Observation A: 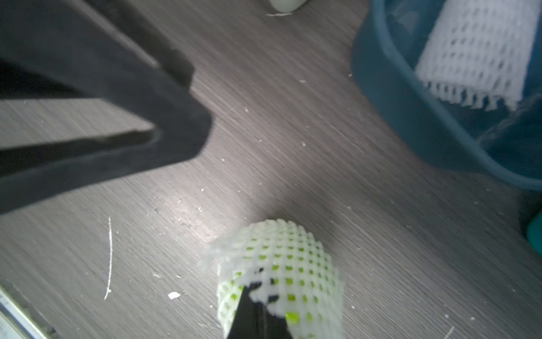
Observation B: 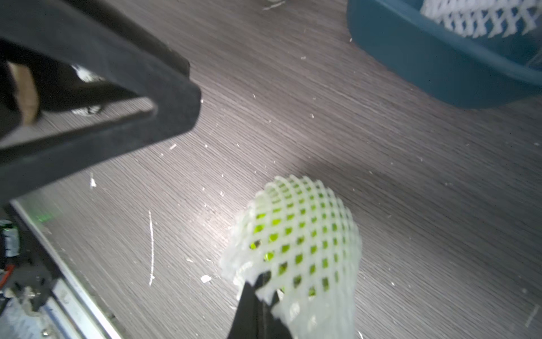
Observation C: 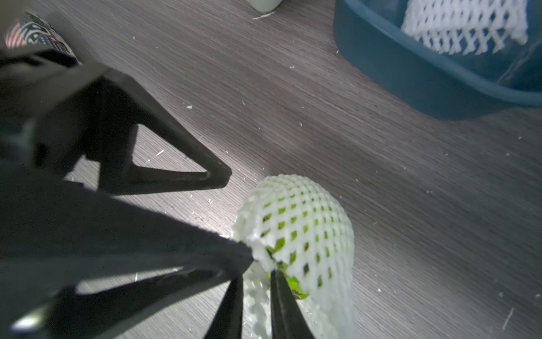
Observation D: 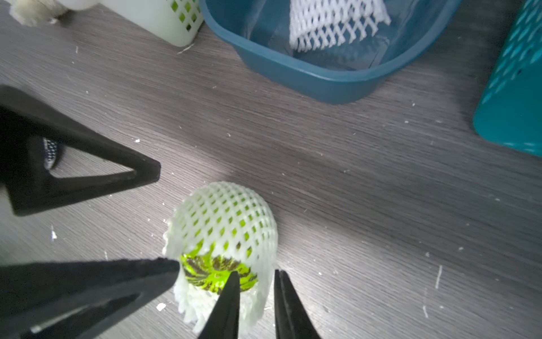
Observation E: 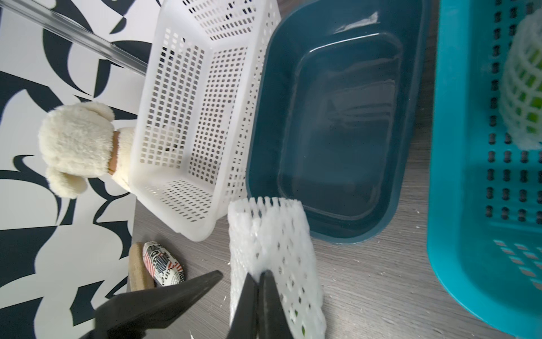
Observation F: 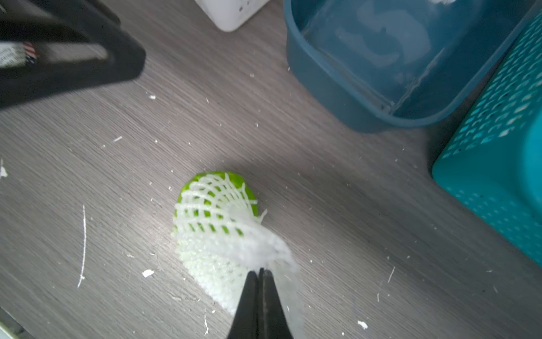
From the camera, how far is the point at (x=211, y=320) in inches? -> 7.7in
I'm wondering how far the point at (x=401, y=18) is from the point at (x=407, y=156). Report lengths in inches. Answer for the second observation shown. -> 3.7in
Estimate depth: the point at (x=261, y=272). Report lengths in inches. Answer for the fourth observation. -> 4.6in
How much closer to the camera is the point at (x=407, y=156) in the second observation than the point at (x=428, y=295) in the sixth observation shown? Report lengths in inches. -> 1.6in
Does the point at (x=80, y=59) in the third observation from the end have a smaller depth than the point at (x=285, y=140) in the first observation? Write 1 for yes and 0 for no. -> 0
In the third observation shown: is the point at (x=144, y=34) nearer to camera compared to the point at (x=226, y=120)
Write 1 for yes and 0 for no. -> 0
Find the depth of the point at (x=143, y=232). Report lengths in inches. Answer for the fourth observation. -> 8.6in
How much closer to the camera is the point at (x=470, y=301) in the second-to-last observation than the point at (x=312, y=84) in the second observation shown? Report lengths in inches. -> 3.0in
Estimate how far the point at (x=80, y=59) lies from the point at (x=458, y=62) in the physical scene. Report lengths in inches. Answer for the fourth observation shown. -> 17.2in
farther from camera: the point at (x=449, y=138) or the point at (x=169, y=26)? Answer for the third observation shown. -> the point at (x=169, y=26)
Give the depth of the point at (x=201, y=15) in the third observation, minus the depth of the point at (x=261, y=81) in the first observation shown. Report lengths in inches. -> 1.3in
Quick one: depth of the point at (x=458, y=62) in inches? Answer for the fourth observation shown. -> 5.7in
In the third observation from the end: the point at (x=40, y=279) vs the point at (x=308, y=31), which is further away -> the point at (x=308, y=31)
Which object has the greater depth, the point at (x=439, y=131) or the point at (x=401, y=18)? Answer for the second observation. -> the point at (x=439, y=131)
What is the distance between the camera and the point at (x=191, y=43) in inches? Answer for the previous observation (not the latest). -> 14.8in
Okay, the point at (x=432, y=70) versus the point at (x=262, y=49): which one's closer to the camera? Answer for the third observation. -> the point at (x=432, y=70)
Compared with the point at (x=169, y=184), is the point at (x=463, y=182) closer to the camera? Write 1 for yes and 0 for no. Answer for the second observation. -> 1
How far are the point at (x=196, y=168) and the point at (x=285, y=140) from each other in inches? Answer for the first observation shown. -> 3.5in
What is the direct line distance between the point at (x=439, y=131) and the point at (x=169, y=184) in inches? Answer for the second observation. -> 10.2in
